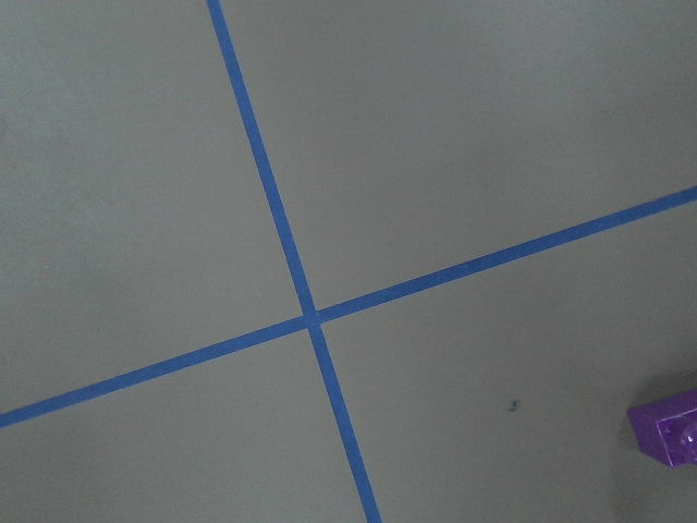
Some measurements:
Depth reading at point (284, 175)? 38.8 centimeters.
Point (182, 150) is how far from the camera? 39.4 centimeters.
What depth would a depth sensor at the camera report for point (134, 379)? 38.0 centimeters.
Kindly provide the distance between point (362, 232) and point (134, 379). 20.3 centimeters.
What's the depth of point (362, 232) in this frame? 38.0 centimeters.
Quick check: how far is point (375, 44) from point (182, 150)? 17.1 centimeters.
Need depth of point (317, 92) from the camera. 39.2 centimeters.
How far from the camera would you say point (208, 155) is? 39.2 centimeters.
